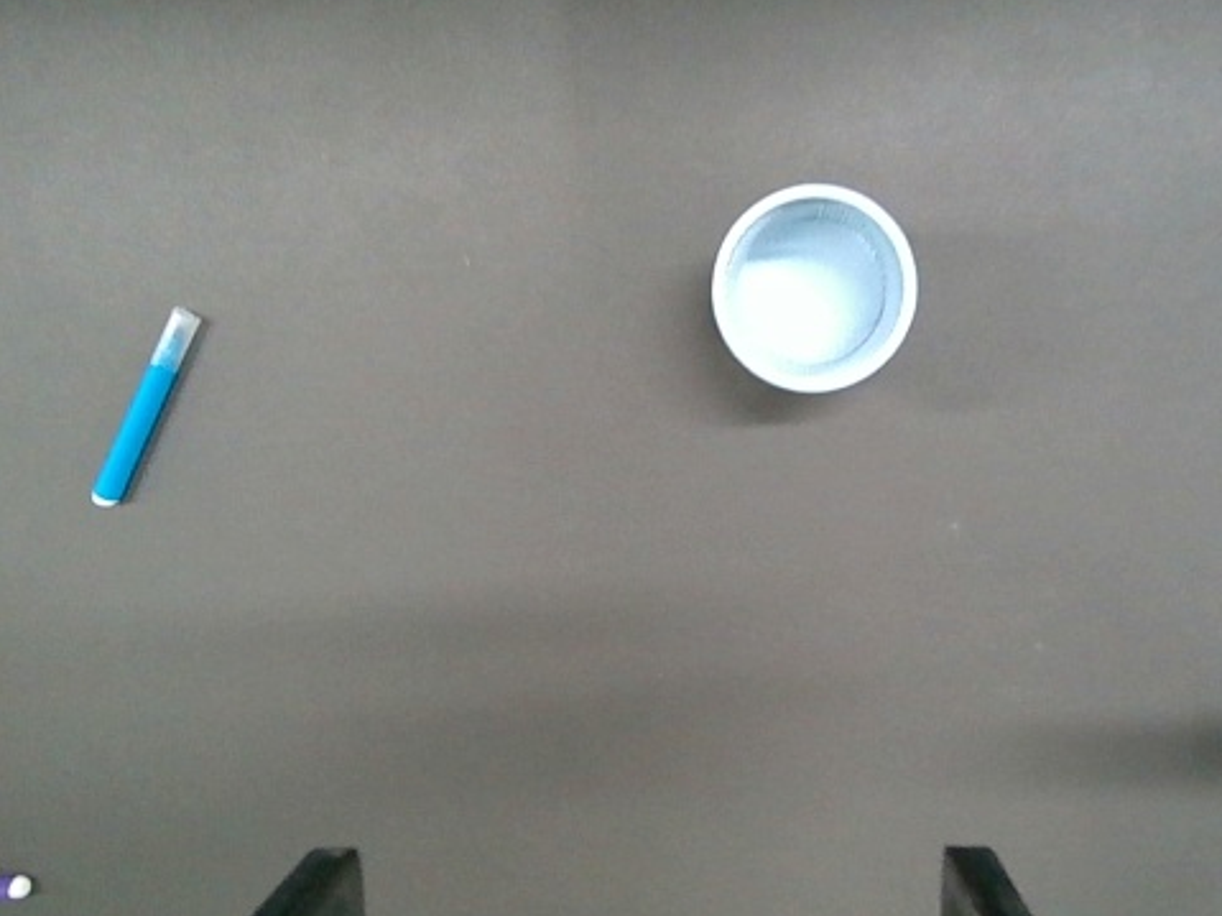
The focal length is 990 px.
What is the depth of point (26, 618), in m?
0.631
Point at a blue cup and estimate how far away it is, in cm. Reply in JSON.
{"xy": [815, 289], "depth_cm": 51.1}
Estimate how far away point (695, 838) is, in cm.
62.2
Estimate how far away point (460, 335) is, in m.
0.560
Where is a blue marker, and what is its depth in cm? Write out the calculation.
Position in the image: (144, 406)
Opposite edges: (103, 507), (190, 311)
Size in the image = sqrt((190 - 103)^2 + (507 - 311)^2) = 214 px
Physical size ≈ 13.4 cm
Distance = focal length * physical size / size in the image = 990 * 13.4 / 214 = 62.0 cm
